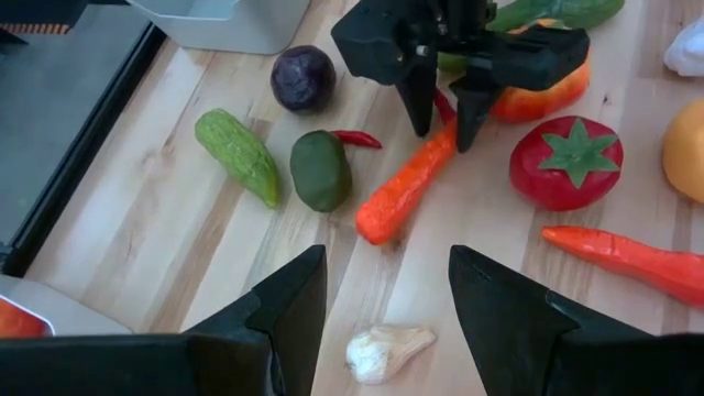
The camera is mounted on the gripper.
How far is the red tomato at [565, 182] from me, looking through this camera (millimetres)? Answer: 228 mm or so.
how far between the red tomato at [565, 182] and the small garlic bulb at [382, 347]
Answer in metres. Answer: Around 0.16 m.
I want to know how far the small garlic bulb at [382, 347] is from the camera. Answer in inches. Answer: Depth: 10 in.
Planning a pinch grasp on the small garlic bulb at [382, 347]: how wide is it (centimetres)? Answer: About 3 cm across.
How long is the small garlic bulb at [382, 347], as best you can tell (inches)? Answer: I make the small garlic bulb at [382, 347] about 2 in.
